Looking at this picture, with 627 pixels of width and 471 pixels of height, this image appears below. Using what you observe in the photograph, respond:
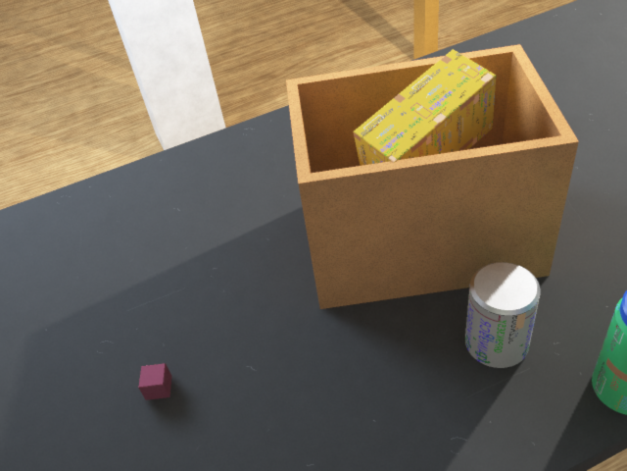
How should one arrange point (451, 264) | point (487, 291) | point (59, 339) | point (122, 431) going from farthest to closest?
1. point (59, 339)
2. point (451, 264)
3. point (122, 431)
4. point (487, 291)

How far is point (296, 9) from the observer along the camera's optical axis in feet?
10.765

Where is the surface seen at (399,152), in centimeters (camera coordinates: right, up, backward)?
(9.3, 8.9, -72.0)

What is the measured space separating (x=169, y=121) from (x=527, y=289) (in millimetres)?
1926

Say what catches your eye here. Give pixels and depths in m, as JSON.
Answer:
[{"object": "box", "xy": [431, 114], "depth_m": 0.738}]

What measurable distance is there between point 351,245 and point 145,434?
0.324m

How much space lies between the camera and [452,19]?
3.050 meters

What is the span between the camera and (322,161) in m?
0.932

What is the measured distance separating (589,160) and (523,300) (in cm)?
39.8

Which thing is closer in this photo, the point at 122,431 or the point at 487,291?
the point at 487,291

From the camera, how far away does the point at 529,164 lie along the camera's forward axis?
72.1cm

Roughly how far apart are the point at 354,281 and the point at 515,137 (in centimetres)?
28.6

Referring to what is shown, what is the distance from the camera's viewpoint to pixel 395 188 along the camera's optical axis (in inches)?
28.67

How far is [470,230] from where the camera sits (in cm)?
78.7

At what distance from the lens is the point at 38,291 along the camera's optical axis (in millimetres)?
945

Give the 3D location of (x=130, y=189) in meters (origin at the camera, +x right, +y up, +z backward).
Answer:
(-0.295, 0.074, -1.077)

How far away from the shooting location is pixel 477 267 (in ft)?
2.746

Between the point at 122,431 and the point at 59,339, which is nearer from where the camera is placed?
the point at 122,431
